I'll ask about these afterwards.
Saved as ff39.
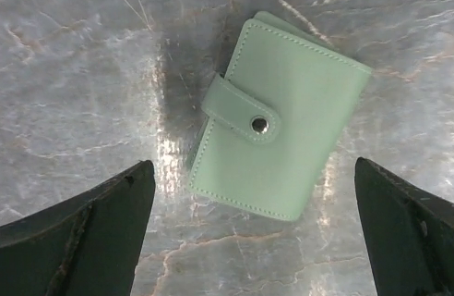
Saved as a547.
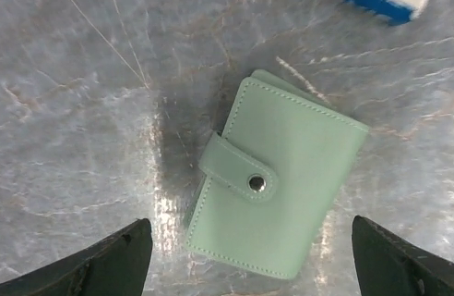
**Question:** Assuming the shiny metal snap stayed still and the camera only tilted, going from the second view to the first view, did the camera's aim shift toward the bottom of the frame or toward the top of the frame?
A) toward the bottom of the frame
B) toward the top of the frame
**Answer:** A

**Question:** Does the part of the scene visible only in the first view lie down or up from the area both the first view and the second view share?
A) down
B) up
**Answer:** A

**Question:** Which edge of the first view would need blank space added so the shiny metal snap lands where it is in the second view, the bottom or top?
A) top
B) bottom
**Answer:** A

